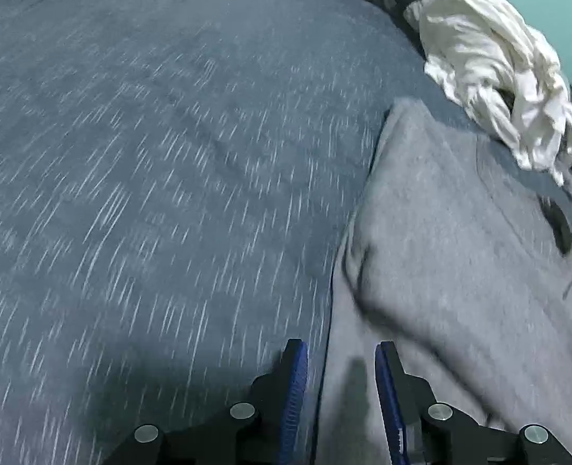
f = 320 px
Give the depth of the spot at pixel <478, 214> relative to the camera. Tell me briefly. Close to 0.255 metres.
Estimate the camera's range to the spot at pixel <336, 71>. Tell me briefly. 0.301 metres.
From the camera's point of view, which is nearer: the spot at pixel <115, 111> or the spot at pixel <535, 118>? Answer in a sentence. I'd say the spot at pixel <115, 111>.
